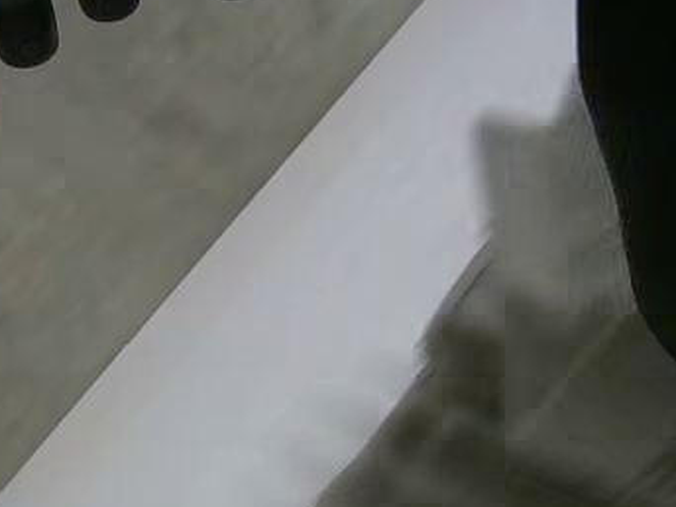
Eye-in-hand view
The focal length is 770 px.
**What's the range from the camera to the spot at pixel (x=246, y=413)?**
The depth is 15.6 inches.

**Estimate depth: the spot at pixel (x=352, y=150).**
Its depth is about 23.8 inches.

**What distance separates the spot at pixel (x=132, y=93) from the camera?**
Roughly 27.1 inches.

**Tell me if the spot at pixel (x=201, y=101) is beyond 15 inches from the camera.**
Yes

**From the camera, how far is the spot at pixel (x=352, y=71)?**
The depth is 30.7 inches.

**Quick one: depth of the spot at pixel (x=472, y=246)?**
13.9 inches from the camera.

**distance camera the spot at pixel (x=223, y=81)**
Roughly 28.5 inches from the viewpoint.

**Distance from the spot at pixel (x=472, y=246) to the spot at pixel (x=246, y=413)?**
Estimated: 5.7 inches.

